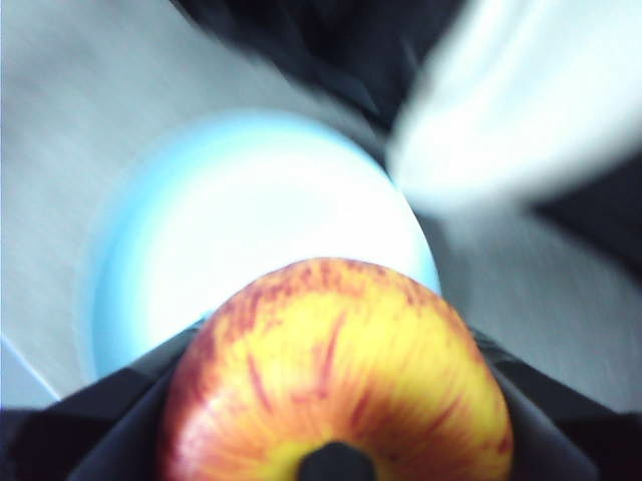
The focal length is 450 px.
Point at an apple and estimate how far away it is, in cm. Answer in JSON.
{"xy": [333, 350], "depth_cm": 7.2}
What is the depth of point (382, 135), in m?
0.26
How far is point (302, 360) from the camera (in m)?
0.07
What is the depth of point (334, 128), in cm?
26.8
